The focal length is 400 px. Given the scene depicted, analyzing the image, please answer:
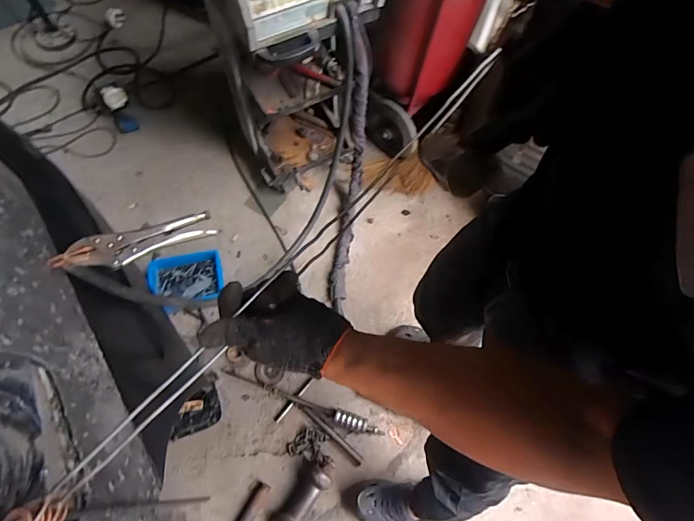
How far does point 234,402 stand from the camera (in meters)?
1.240

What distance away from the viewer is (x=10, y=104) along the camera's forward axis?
1.625 meters

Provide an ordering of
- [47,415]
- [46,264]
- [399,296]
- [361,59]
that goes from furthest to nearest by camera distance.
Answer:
1. [399,296]
2. [361,59]
3. [46,264]
4. [47,415]

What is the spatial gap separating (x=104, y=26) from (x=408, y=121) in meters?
1.480

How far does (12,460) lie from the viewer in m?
0.414

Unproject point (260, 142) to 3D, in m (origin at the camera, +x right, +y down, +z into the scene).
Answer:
(-0.310, -0.422, 1.431)

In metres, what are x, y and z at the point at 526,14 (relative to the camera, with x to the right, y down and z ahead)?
(0.601, -0.821, 1.333)

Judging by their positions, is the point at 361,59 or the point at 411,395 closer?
the point at 411,395

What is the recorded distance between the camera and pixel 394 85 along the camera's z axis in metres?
1.425

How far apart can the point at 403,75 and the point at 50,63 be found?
1.535 meters

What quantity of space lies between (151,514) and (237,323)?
27.4cm

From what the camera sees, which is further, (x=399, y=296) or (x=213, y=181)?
(x=213, y=181)

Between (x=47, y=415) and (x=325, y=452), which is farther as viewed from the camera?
(x=325, y=452)

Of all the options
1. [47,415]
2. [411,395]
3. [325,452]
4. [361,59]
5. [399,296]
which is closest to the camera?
[411,395]

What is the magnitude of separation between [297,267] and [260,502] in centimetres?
72.6

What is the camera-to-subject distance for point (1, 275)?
0.478 m

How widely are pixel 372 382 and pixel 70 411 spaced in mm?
353

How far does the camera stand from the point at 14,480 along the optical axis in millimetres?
405

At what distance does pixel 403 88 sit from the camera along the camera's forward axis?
1.421 m

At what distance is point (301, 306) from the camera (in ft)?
1.362

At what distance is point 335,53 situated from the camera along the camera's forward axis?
129.8 cm

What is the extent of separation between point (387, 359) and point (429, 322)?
21.71 inches

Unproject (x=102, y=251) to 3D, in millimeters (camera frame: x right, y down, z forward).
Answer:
(-366, -13, 597)
